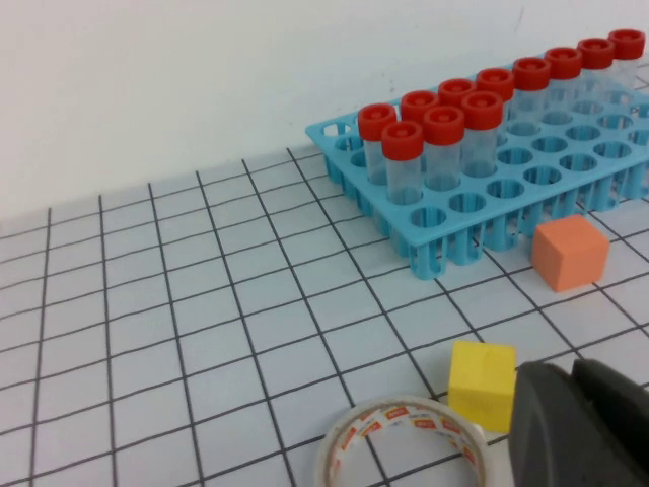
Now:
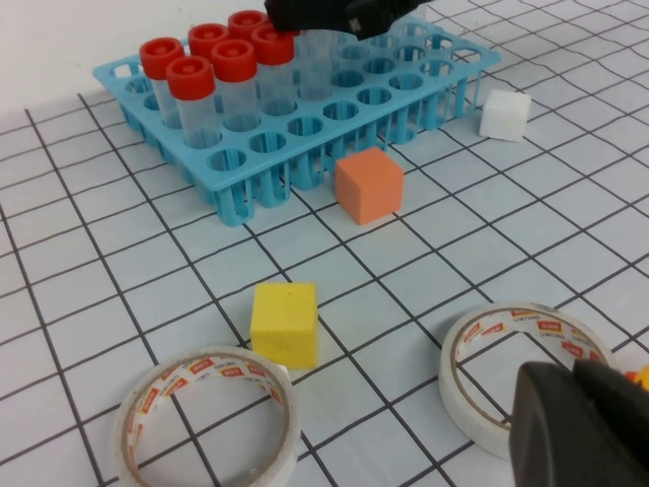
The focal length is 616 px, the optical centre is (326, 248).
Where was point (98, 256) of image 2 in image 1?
[302, 296]
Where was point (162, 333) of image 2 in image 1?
[358, 375]
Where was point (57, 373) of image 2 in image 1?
[265, 400]
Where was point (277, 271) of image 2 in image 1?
[469, 329]
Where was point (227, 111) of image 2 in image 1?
[429, 170]
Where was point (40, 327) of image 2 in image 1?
[251, 355]
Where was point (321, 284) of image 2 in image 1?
[515, 348]
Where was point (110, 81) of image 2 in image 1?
[320, 139]
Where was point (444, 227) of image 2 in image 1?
out of view
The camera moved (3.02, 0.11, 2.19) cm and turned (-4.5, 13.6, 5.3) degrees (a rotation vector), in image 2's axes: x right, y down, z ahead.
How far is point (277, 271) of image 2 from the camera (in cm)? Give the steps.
Same point in image 1: (469, 329)
Lens distortion: small
Corrected for the turn = (469, 329) rotated by (4.5, -13.6, -5.3) degrees = (324, 272)
Parallax in x = 324 − 277 = 47 px
Pixels from centre = 324 − 326 = -2 px
Depth = (focal length × move right − pixels from centre × move ahead) ÷ parallax = (616 × 3.02 − (-2) × 2.19) ÷ 47 = (1860.32 − (-4.38)) ÷ 47 = 1864.7 ÷ 47 = 39.7 cm
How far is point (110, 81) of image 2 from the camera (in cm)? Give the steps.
Same point in image 1: (320, 139)
Lens distortion: small
Corrected for the turn = (320, 139) rotated by (4.5, -13.6, -5.3) degrees = (156, 92)
Parallax in x = 156 − 110 = 46 px
Pixels from centre = 156 − 326 = -170 px
Depth = (focal length × move right − pixels from centre × move ahead) ÷ parallax = (616 × 3.02 − (-170) × 2.19) ÷ 46 = (1860.32 − (-372.3)) ÷ 46 = 2232.62 ÷ 46 = 48.5 cm
